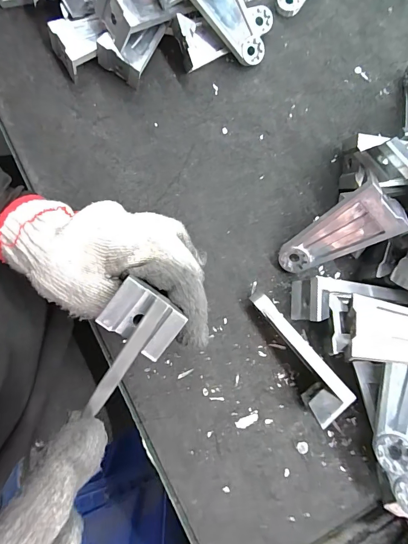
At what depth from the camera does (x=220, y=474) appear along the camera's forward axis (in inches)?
11.62

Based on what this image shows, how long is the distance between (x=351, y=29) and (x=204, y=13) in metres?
0.16

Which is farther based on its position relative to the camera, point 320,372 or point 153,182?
point 153,182

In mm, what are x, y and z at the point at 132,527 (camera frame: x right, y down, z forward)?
(-124, 414, 644)

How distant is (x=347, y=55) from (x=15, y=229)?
33.5 centimetres

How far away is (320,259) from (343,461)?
0.16 m

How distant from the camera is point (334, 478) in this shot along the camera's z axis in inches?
11.74

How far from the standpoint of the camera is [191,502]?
29.3 centimetres

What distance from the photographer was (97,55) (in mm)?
271

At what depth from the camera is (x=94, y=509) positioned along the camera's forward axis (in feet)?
2.39

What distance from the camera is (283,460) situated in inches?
11.70

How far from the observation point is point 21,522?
16.6 cm

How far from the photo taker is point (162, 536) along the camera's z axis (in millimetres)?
591

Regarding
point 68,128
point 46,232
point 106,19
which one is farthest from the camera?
point 68,128

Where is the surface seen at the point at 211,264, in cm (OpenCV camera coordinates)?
(0.5, -1.1, 29.4)

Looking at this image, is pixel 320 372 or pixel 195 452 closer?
pixel 320 372

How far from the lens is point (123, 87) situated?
11.48 inches

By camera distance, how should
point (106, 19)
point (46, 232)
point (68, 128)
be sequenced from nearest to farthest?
point (46, 232), point (106, 19), point (68, 128)

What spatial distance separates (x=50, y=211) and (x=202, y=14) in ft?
0.70

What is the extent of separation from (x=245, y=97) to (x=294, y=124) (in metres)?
0.05

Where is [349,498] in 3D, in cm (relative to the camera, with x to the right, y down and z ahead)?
(10.9, 16.5, 29.8)

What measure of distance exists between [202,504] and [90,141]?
0.31 metres
